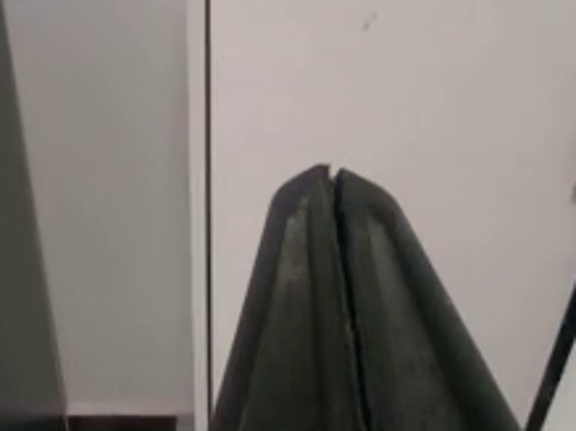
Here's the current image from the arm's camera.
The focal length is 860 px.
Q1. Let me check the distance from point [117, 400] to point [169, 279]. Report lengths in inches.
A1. 8.3

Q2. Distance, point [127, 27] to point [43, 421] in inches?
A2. 17.5

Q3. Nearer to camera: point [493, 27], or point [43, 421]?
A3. point [493, 27]

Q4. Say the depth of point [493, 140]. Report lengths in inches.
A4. 20.8

